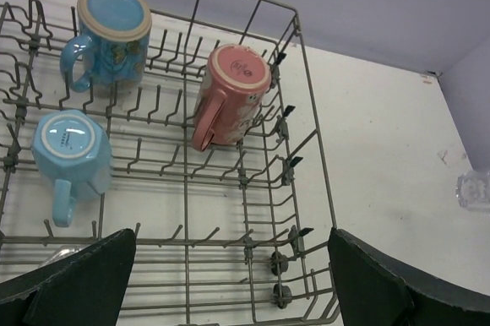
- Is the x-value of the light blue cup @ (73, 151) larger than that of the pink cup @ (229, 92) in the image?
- no
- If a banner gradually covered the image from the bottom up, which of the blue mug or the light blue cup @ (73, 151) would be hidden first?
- the light blue cup
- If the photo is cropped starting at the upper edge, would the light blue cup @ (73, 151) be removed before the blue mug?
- no
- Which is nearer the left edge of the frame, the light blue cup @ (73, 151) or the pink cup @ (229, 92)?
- the light blue cup
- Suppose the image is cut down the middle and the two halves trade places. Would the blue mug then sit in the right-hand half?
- yes
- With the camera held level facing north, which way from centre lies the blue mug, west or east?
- west
